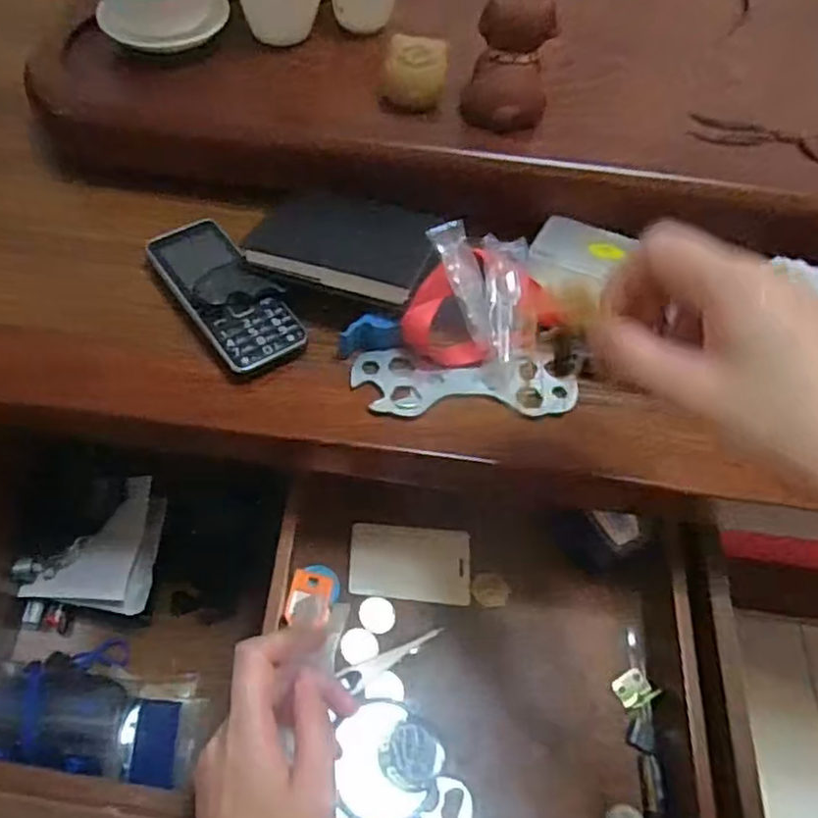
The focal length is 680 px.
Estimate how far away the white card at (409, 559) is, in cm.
48.7
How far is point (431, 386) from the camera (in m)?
0.388
